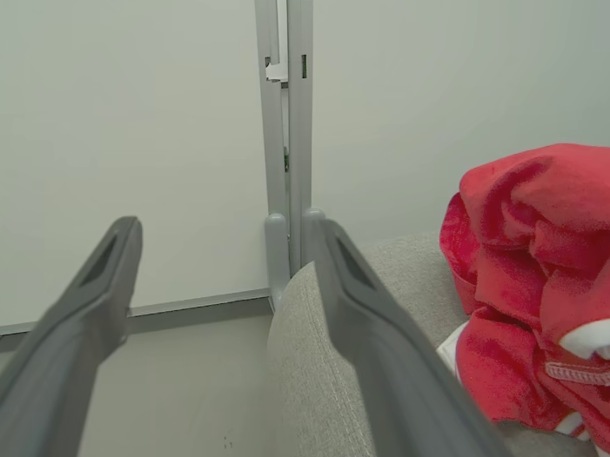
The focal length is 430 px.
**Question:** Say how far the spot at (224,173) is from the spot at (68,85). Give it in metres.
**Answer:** 0.276 m.

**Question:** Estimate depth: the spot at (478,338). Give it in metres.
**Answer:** 0.274 m.

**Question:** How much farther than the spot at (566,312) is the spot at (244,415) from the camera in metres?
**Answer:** 0.440 m.

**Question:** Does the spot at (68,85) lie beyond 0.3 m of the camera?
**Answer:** Yes.

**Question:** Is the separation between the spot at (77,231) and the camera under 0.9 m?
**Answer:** Yes.

